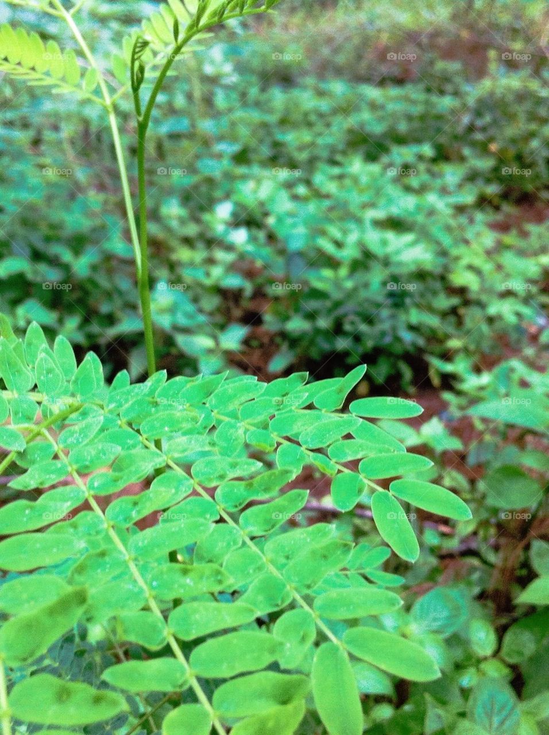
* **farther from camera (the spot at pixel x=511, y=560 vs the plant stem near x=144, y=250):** The spot at pixel x=511, y=560.
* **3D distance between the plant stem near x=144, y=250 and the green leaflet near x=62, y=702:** 13.7 centimetres.
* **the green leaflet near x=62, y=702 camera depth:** 15.3 centimetres.
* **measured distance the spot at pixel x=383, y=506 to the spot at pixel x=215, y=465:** 3.9 centimetres.
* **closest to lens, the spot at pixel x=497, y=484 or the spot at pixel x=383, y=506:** The spot at pixel x=383, y=506.
